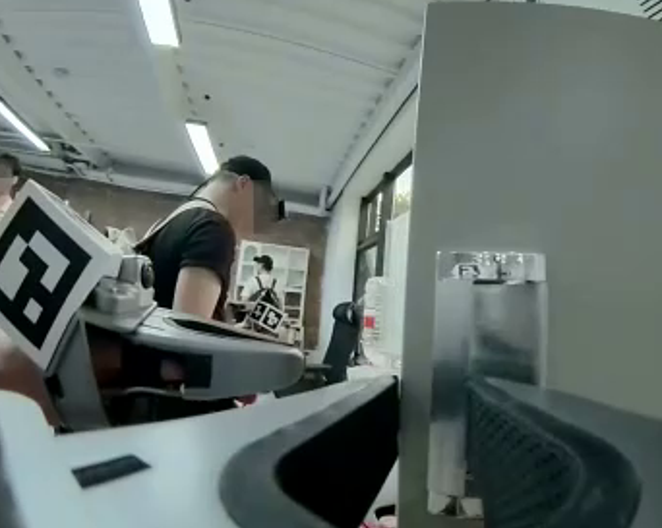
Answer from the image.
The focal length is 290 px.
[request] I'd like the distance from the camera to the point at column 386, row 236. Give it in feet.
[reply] 9.9 feet
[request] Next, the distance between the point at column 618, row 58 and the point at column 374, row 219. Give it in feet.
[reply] 11.4 feet
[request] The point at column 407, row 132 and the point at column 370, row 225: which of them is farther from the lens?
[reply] the point at column 370, row 225
